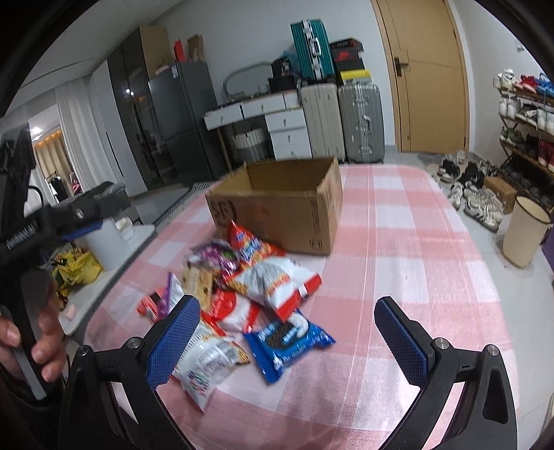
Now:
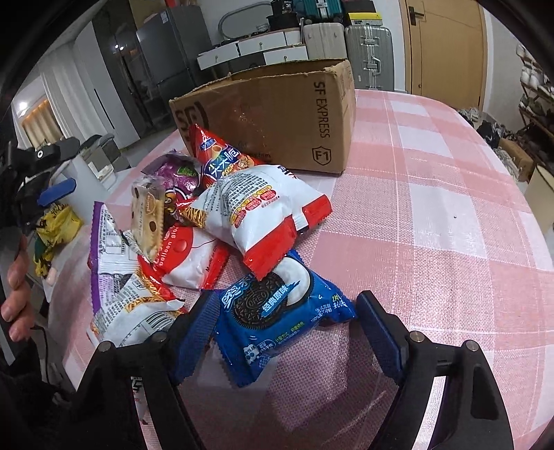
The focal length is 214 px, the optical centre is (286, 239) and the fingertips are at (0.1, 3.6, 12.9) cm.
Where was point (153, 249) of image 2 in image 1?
[205, 305]
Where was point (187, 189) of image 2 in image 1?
[229, 268]
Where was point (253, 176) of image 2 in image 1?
[276, 266]
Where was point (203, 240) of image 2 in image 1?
[244, 301]
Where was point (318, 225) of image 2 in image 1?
[314, 292]
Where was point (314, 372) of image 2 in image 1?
[313, 372]
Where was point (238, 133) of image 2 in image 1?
[258, 225]
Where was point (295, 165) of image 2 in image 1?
[298, 249]
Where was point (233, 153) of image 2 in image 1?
[257, 242]
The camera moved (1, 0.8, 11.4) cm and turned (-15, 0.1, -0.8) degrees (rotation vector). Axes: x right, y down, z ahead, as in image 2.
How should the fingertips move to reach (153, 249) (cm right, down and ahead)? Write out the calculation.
Match in image 1: (205, 305)
Lens distortion: too large to triangulate
Estimated depth ≈ 16.7 cm
Right of the camera ≈ -12.2 cm
Down from the camera ≈ 0.9 cm
From the fingertips = (right, down, depth) - fingertips = (-12.2, 0.9, 16.7) - (0.1, 3.6, 12.9) = (-12.3, -2.7, 3.8) cm
Is that point where the fingertips would close? no
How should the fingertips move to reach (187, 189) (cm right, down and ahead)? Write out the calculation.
Match in image 1: (229, 268)
Lens distortion: too large to triangulate
Estimated depth ≈ 16.9 cm
Right of the camera ≈ -8.8 cm
Down from the camera ≈ -4.4 cm
From the fingertips = (right, down, depth) - fingertips = (-8.8, -4.4, 16.9) - (0.1, 3.6, 12.9) = (-8.9, -8.0, 4.0) cm
Is that point where the fingertips would close? no
